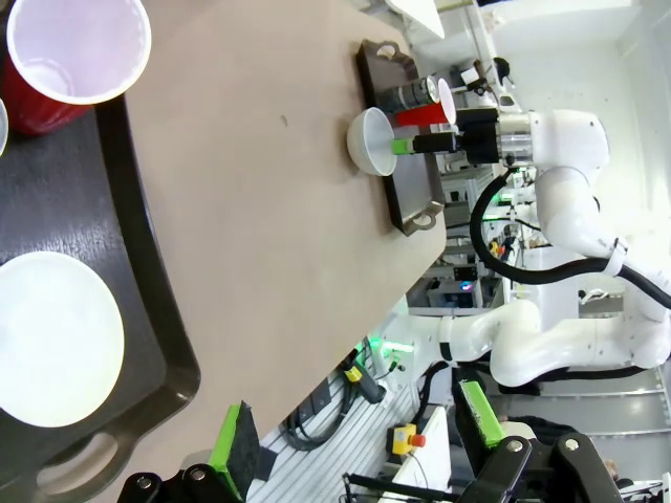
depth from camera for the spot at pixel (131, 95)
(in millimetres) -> 292 mm
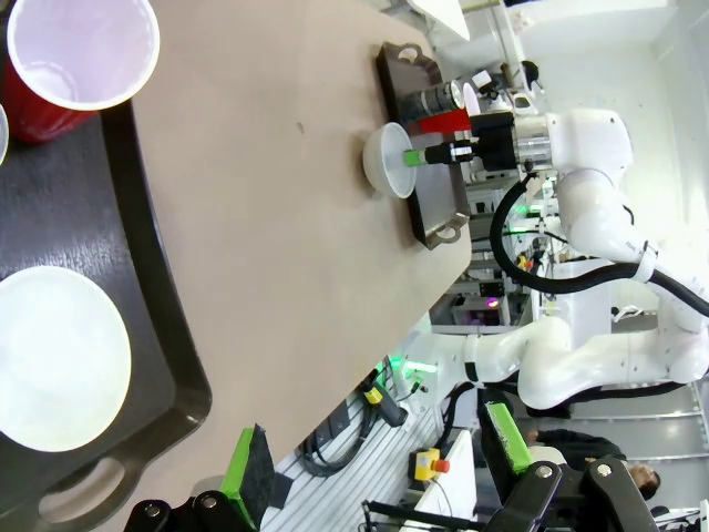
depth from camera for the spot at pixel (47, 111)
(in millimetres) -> 171 mm
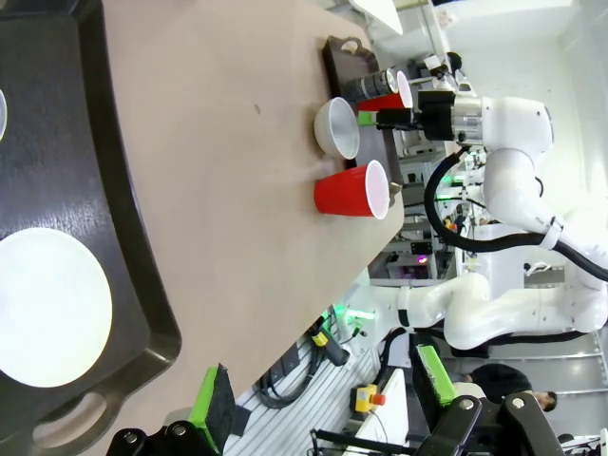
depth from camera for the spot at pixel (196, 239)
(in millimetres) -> 377 mm
